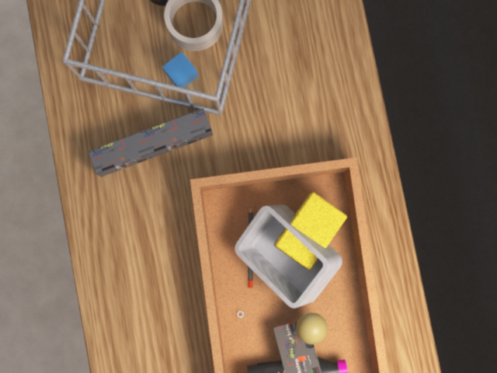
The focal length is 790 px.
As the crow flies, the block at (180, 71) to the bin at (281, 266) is 0.35 m.
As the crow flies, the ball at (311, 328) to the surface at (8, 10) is 1.39 m.
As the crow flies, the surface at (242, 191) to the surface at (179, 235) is 0.13 m.
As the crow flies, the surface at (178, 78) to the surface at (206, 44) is 0.08 m.
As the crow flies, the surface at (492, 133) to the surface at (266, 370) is 0.50 m.
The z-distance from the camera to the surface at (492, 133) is 1.19 m.
